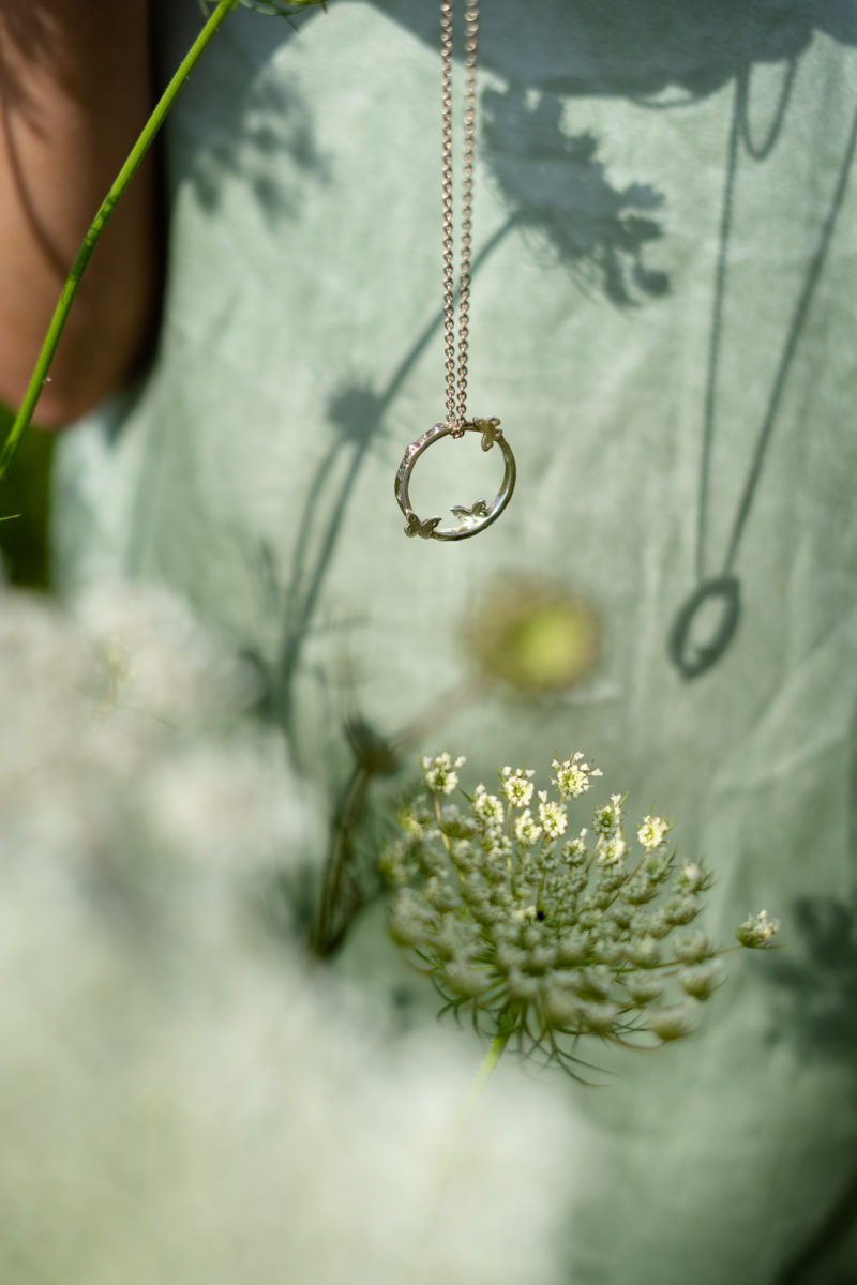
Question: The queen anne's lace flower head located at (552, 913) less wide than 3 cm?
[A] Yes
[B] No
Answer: [B]

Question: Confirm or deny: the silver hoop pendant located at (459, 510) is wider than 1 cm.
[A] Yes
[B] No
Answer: [A]

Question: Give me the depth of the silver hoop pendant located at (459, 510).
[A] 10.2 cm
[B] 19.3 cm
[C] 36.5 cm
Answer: [B]

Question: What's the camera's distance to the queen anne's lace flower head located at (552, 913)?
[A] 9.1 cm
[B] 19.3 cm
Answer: [B]

